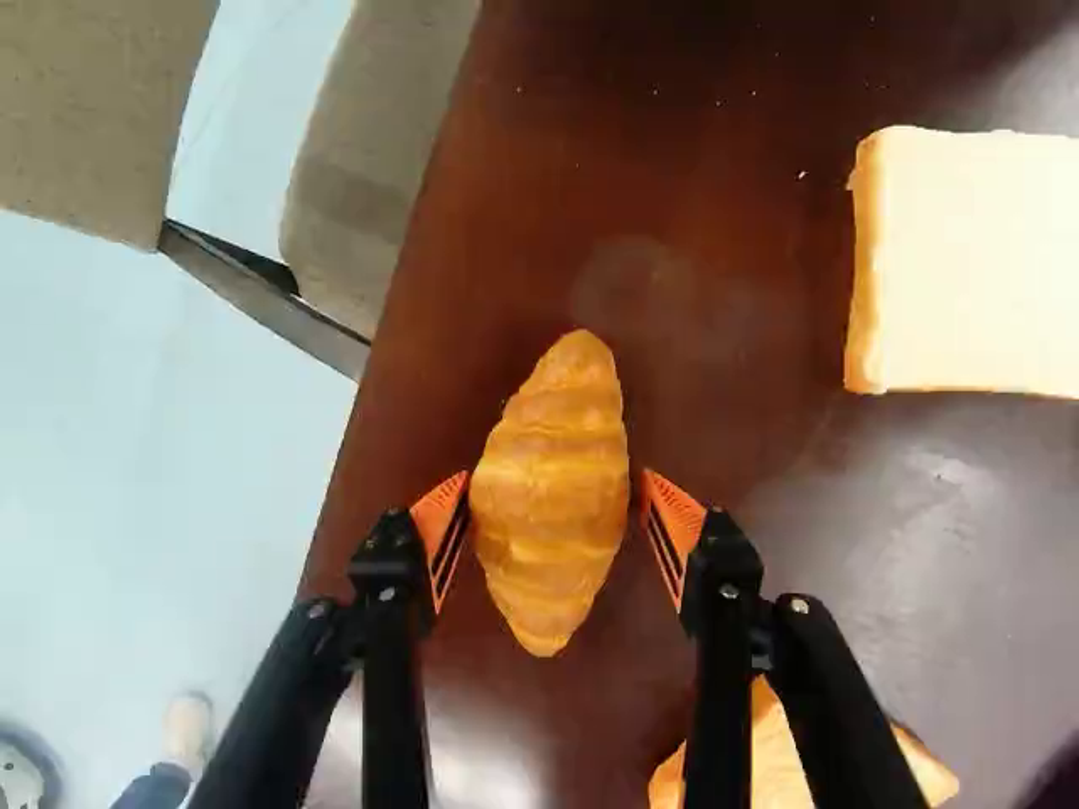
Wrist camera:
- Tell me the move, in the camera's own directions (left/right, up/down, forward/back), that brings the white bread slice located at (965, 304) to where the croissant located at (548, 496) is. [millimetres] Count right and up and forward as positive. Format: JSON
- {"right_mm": -177, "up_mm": -78, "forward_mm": -16}
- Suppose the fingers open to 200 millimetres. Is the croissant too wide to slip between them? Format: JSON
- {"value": false}
